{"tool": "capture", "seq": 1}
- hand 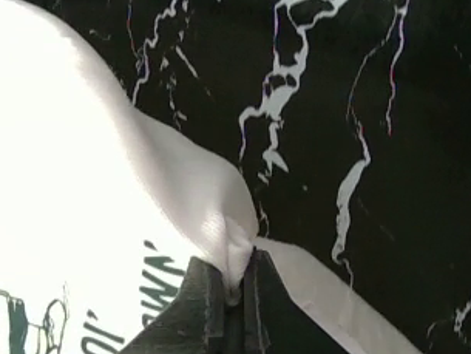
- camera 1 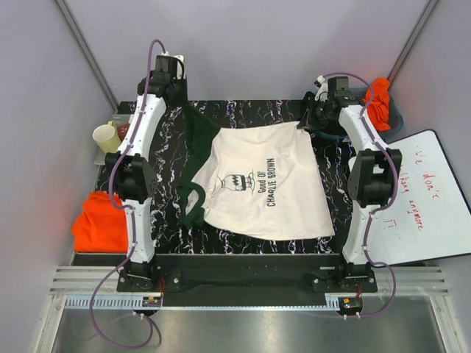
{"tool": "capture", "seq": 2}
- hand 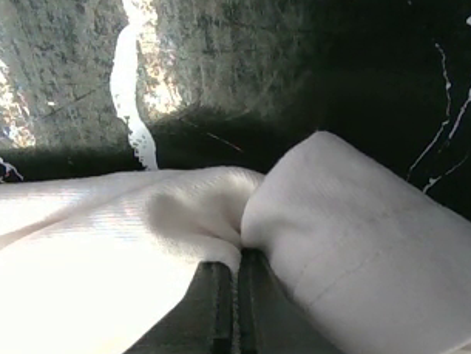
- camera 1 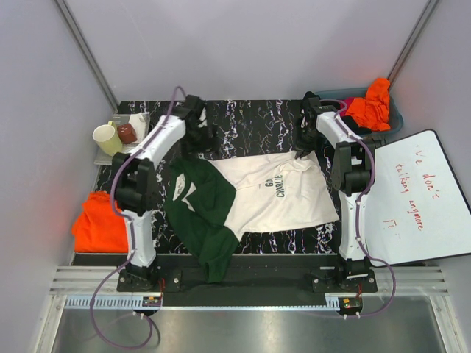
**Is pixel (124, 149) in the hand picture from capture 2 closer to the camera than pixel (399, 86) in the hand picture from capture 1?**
yes

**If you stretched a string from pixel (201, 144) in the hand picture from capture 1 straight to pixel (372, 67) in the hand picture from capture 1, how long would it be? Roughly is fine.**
90 millimetres

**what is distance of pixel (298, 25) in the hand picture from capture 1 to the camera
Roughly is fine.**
257 millimetres

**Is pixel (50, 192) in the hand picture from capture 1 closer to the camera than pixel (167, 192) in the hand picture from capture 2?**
no

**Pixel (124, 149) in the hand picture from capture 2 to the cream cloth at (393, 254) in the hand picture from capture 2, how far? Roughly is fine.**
65 millimetres

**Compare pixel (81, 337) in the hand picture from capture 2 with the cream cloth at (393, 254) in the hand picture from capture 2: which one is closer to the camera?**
the cream cloth at (393, 254) in the hand picture from capture 2

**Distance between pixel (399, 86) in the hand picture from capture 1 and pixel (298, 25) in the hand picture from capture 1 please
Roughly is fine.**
50 millimetres

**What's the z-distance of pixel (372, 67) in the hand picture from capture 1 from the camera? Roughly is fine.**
246 millimetres

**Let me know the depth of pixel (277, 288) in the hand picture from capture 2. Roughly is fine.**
114 millimetres

